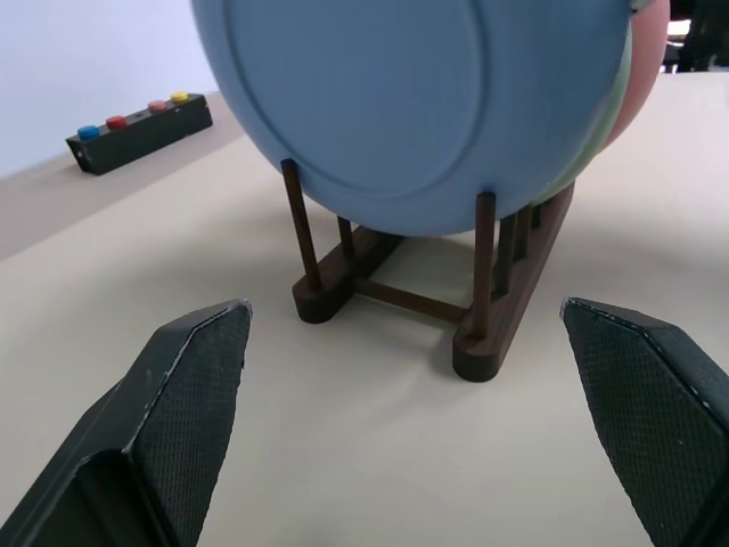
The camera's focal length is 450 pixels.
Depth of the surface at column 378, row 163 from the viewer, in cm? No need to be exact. 21 centimetres.
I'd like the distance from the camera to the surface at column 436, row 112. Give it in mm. 172 millimetres.
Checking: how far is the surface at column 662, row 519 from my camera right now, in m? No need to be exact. 0.07 metres.
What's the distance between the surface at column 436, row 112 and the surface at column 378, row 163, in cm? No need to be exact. 4 centimetres.
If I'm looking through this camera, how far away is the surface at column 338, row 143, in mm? 209 millimetres.
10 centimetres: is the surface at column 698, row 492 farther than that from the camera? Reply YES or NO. NO.
